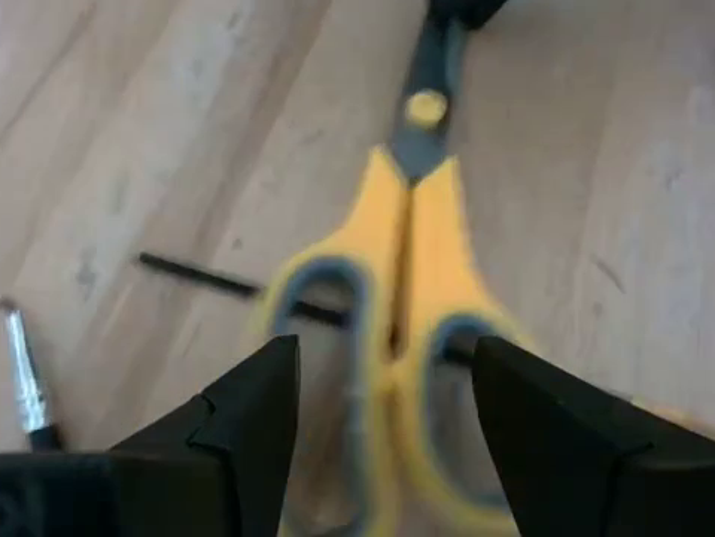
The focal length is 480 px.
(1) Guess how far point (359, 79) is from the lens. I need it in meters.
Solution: 0.132 meters.
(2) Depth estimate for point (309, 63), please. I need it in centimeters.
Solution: 13.2 centimeters.
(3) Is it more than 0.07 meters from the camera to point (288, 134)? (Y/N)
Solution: Y.
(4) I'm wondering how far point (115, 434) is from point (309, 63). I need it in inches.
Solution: 4.1 inches.
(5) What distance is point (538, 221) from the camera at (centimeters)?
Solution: 12.6 centimeters.
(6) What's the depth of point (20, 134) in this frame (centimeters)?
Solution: 11.8 centimeters.
